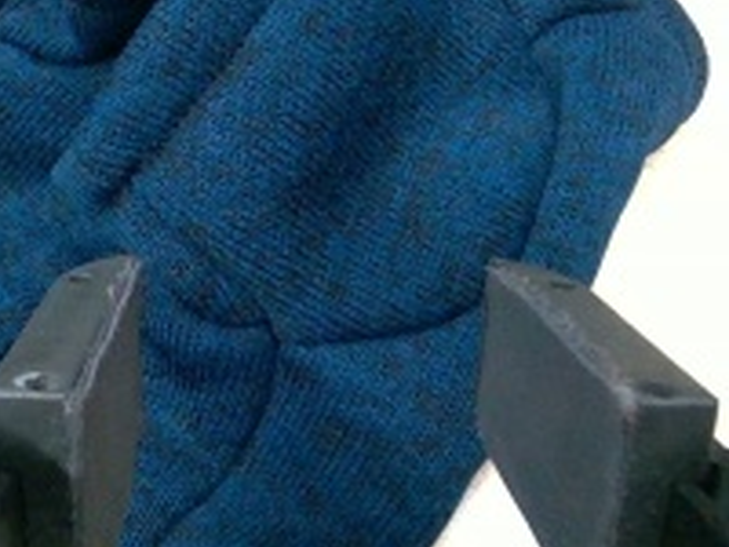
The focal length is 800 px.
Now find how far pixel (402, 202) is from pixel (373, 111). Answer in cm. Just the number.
1.9
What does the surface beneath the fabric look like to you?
A plain, bright white surface
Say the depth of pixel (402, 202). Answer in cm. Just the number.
15.5
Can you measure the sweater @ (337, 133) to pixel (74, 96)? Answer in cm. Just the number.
6.1
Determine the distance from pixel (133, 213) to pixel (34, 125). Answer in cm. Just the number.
4.3
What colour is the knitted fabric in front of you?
Dark blue with darker flecks
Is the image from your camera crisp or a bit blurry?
A bit blurry and low-resolution
